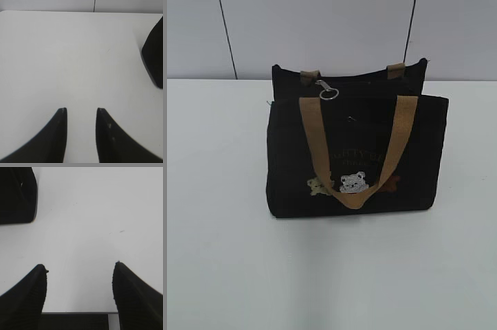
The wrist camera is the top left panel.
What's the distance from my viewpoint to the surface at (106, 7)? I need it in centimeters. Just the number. 64.1
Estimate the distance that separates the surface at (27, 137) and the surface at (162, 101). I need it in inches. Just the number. 11.4
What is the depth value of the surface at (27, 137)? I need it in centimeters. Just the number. 30.1
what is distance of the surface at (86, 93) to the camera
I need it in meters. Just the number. 0.372
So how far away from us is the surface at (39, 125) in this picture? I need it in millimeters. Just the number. 318
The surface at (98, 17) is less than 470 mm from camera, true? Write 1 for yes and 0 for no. 0
